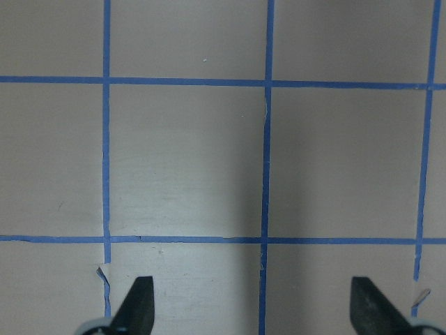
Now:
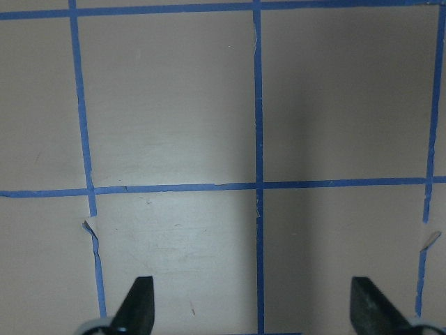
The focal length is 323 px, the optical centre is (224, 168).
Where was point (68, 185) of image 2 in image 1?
[86, 232]
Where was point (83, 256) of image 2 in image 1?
[95, 301]
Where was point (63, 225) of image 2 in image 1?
[78, 271]
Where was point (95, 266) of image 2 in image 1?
[104, 312]
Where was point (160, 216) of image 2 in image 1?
[170, 266]
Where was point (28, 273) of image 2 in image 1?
[40, 316]
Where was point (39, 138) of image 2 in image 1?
[64, 188]
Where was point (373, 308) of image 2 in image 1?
on the gripper
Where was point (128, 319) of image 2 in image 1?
on the gripper
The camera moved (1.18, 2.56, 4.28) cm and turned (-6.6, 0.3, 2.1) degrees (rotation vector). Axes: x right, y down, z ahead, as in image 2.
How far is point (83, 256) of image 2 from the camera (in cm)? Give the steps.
Match in image 1: (95, 301)
Lens distortion: small
Without the rotation = (95, 301) rotated by (6.6, -0.3, -2.1) degrees = (102, 264)
Shift in x = 102 - 83 = 19 px
Pixels from centre = 102 - 224 = -122 px
Depth = (focal length * move right - pixels from centre * move ahead) / shift = (323 * 1.18 - (-122) * 4.28) / 19 = (381.14 - (-522.16)) / 19 = 903.3 / 19 = 47.5 cm
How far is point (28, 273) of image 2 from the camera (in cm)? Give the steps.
Match in image 1: (40, 316)
Lens distortion: small
Without the rotation = (40, 316) rotated by (6.6, -0.3, -2.1) degrees = (51, 280)
Shift in x = 51 - 28 = 23 px
Pixels from centre = 51 - 224 = -173 px
Depth = (focal length * move right - pixels from centre * move ahead) / shift = (323 * 1.18 - (-173) * 4.28) / 23 = (381.14 - (-740.44)) / 23 = 1121.58 / 23 = 48.8 cm
